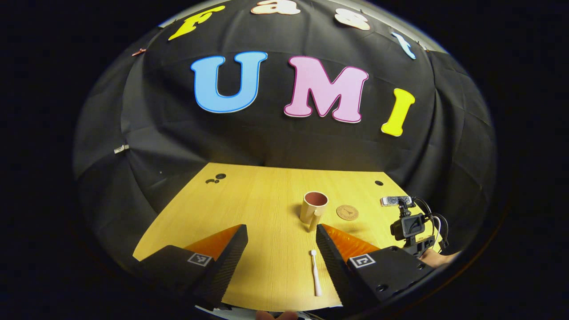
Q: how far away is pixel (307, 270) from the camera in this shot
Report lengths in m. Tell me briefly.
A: I'd estimate 0.256 m.
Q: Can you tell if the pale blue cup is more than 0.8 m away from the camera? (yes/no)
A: This image doesn't seem to have a pale blue cup in it.
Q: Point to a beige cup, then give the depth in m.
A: (314, 207), 0.364 m
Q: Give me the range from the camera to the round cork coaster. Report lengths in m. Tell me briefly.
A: Roughly 0.460 m.
